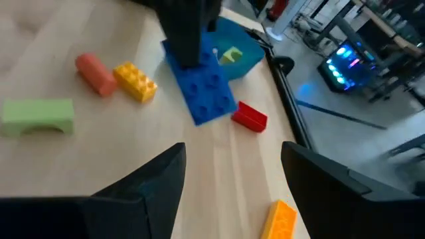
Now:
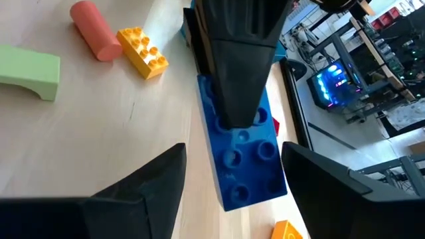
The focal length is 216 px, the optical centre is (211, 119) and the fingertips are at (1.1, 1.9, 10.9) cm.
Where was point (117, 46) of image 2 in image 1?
[114, 82]
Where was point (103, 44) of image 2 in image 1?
[102, 83]
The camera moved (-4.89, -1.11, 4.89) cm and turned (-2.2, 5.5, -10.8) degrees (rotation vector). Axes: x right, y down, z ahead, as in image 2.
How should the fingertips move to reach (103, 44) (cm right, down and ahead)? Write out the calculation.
Same point in image 1: (102, 83)
Lens distortion: small
With the camera's turn undone = (102, 83) rotated by (2.2, -5.5, 10.8) degrees = (84, 49)
Parallax in x = 84 − 103 = -19 px
Pixels from centre = 84 − 211 = -127 px
Depth = (focal length × move right − pixels from centre × move ahead) / parallax = (216 × (-4.89) − (-127) × 4.89) / (-19) = (-1056.24 − (-621.03)) / (-19) = -435.21 / (-19) = 22.9 cm
Right of the camera ≈ -11.6 cm
Down from the camera ≈ -8.1 cm
Offset = (right, down, depth) − fingertips = (-11.6, -8.1, 22.9) − (1.1, 1.9, 10.9) = (-12.7, -10.0, 12.0) cm
Would the fingertips close on that exact spot? no
